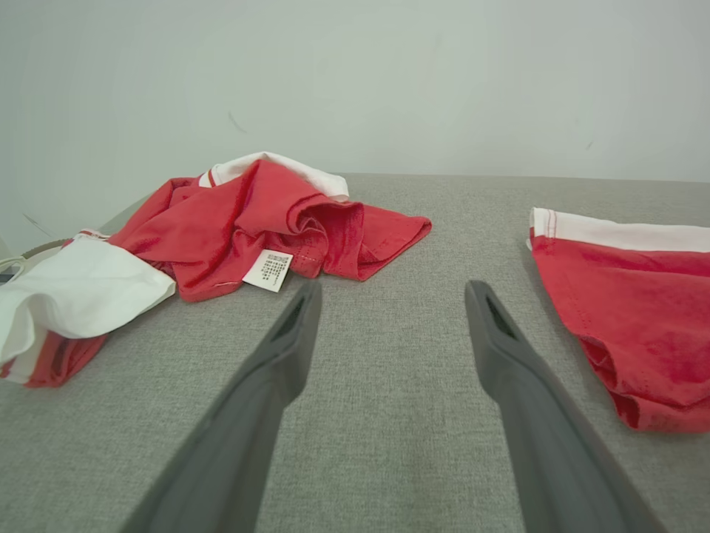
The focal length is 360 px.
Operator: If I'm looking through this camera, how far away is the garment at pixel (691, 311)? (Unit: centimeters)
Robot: roughly 17.0 cm
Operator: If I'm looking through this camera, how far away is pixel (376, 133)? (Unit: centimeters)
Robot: roughly 54.3 cm
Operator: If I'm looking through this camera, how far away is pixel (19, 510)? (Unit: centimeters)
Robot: roughly 15.1 cm
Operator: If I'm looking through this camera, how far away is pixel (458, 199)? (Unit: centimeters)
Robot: roughly 33.1 cm
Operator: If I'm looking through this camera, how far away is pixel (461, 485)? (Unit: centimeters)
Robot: roughly 14.2 cm
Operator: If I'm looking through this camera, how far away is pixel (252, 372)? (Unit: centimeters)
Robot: roughly 7.7 cm
